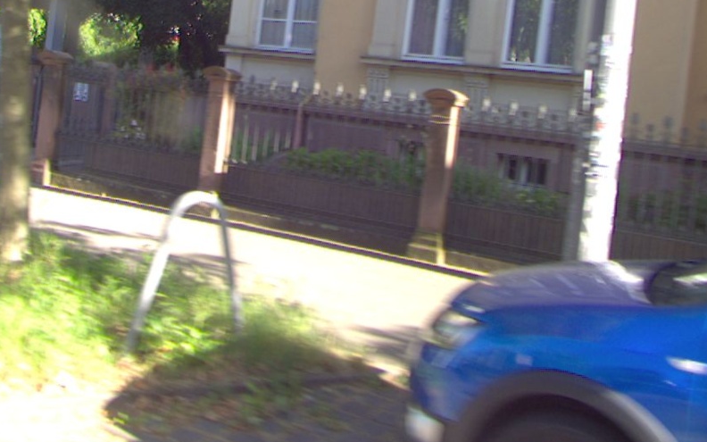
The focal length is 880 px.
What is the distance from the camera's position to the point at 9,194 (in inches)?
222

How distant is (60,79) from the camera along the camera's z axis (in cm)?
1231

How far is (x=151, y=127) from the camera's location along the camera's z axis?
40.7 ft

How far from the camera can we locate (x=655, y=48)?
38.4 feet

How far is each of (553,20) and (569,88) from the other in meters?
1.27

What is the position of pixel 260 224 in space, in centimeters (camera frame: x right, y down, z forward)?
(-116, 4, 1079)

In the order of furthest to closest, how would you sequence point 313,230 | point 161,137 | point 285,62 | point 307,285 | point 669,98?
point 285,62 > point 161,137 > point 669,98 > point 313,230 > point 307,285

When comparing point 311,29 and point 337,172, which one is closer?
point 337,172

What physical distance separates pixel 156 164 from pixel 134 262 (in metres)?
4.75

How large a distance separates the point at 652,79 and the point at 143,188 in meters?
6.86

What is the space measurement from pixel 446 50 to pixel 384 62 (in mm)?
1049

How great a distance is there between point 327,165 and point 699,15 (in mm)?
5441

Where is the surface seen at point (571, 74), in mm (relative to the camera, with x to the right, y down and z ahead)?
(2994, -1958, 12353)

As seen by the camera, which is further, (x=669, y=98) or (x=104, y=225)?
(x=669, y=98)

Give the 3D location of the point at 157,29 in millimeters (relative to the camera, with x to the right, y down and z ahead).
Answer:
(-5817, -5425, 25301)

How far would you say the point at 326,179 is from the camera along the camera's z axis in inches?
433

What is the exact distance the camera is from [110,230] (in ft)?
29.6

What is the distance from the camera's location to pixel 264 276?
7837mm

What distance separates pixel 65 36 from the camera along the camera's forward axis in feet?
110

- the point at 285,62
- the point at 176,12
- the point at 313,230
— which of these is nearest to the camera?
the point at 313,230

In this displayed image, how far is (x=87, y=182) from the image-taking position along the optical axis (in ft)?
39.6

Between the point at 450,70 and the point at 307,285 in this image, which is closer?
the point at 307,285

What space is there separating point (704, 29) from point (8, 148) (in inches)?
383
